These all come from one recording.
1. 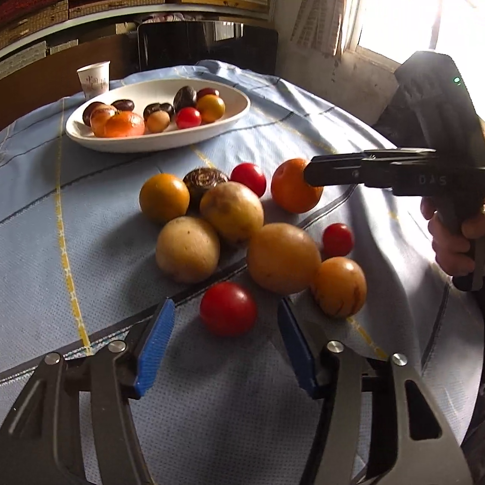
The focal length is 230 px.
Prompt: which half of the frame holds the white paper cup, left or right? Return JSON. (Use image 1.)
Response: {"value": "left"}

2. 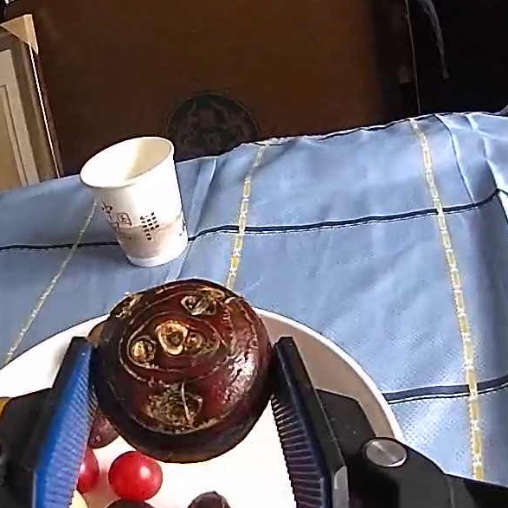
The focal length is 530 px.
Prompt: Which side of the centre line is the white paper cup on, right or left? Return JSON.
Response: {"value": "left"}

